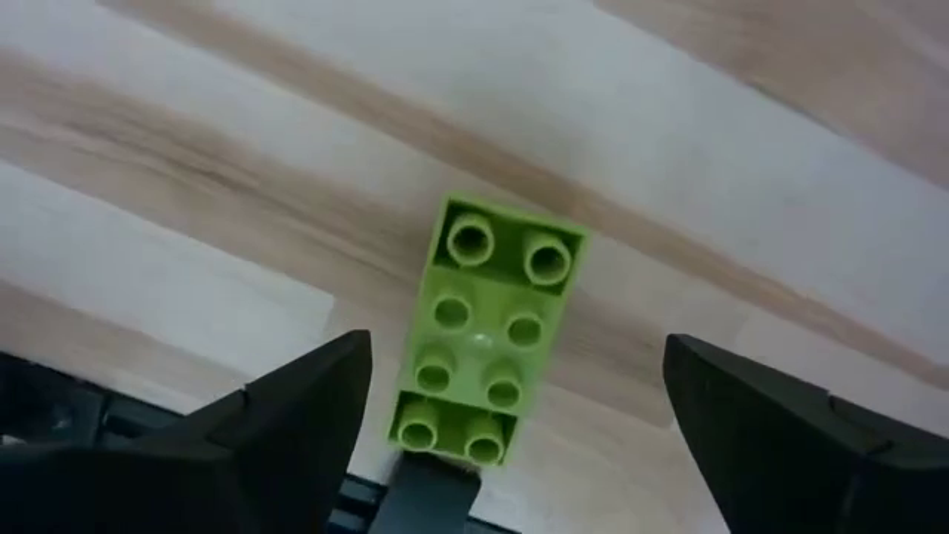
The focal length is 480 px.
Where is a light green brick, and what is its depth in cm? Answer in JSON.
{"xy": [485, 330], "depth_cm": 10.7}
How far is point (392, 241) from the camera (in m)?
0.120
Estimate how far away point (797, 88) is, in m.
0.108
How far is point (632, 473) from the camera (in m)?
0.147
